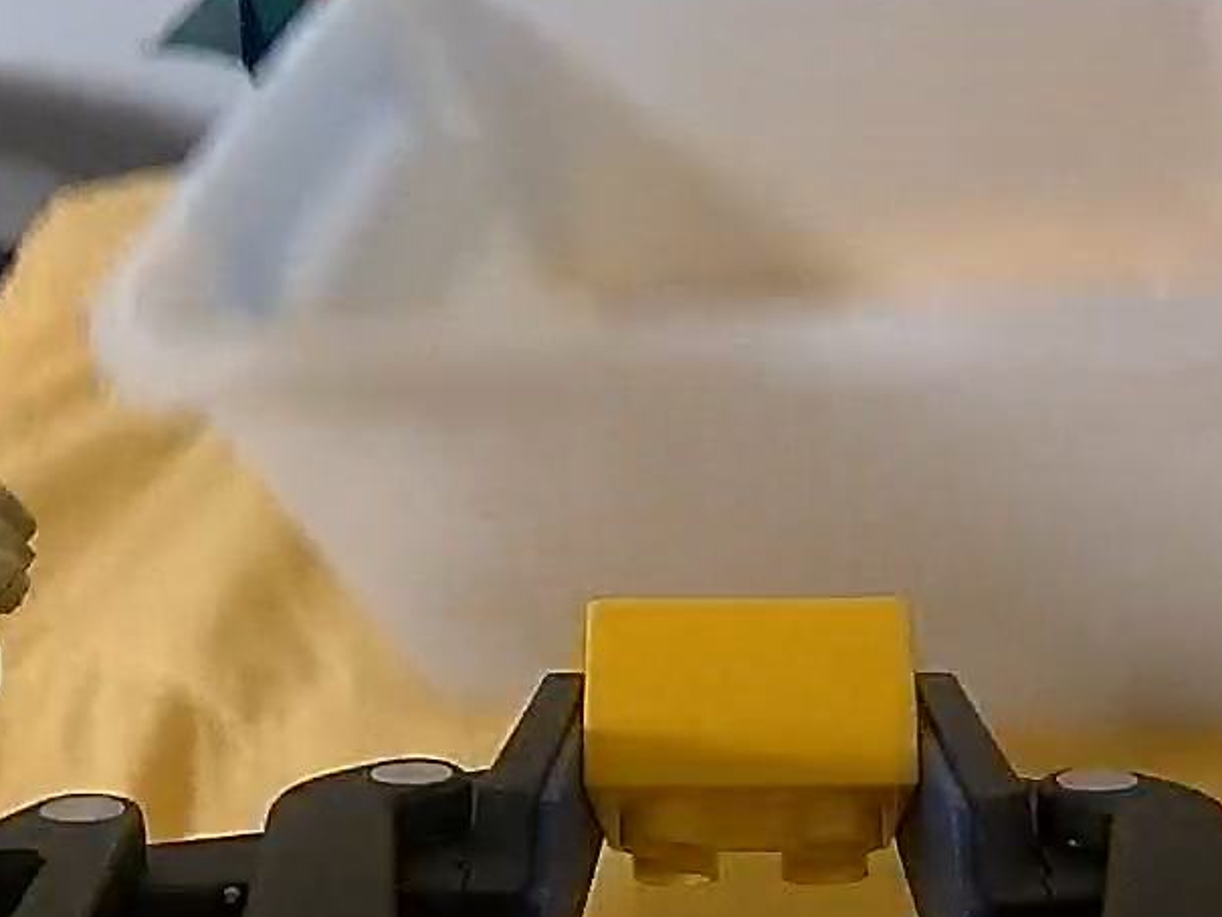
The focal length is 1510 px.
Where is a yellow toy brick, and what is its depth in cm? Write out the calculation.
Location: (742, 718)
Opposite edges: (584, 742), (918, 742)
Size in pixels = 918 - 584 = 334 px
Actual size: about 2.7 cm
Distance = focal length * actual size / size in pixels = 1510 * 2.7 / 334 = 12.2 cm
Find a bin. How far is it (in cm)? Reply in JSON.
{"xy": [869, 501], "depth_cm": 26.6}
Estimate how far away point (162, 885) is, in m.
0.08
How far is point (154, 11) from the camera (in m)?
0.89
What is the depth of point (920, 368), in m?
0.22
